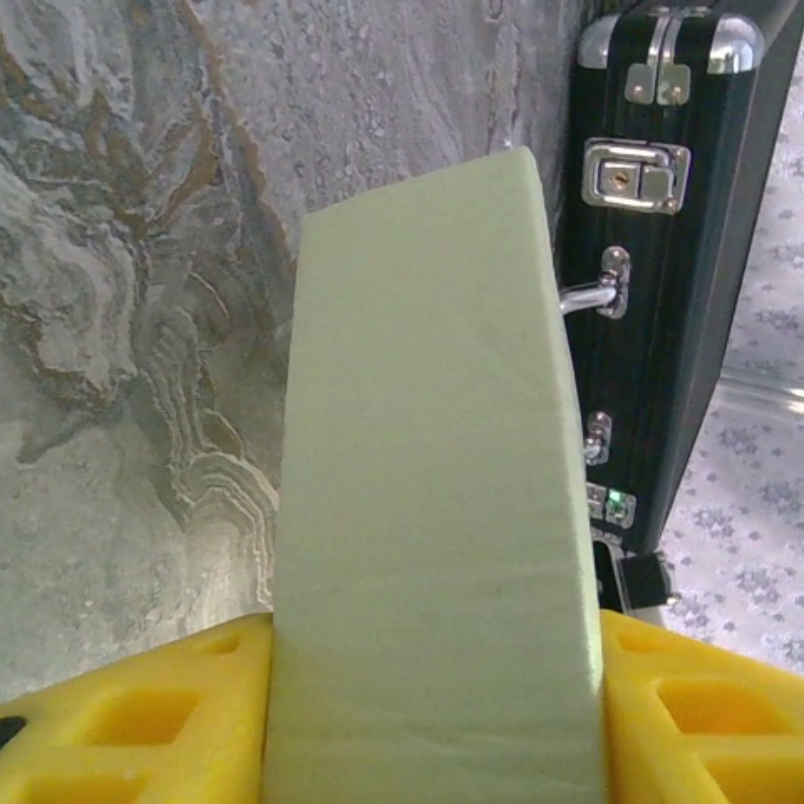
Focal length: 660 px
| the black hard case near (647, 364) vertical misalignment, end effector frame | down 4.5 centimeters |
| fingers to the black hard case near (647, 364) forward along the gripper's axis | 22.0 centimeters |
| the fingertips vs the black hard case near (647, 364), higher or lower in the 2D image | lower |
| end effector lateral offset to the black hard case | right 10.6 centimeters |
